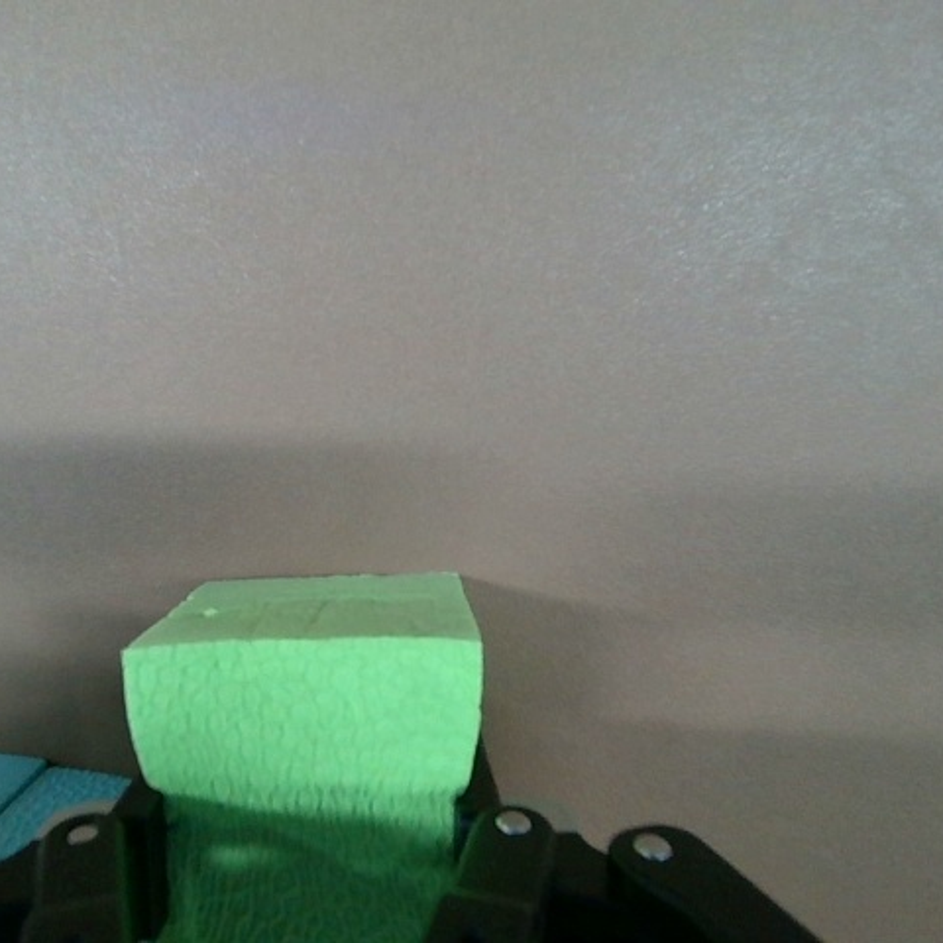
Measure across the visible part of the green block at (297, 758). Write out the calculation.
True size ≈ 5.4 cm
Edges: (140, 758), (472, 758)
Apparent size = 472 - 140 = 332 px
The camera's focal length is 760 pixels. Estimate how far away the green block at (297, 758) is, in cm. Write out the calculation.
Distance = focal length · true size / apparent size = 760 · 5.4 / 332 = 12.4 cm
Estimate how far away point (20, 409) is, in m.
0.189
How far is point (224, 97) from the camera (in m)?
0.170
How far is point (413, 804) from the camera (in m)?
0.120
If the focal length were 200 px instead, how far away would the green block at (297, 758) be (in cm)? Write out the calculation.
Distance = focal length · true size / apparent size = 200 · 5.4 / 332 = 3.3 cm
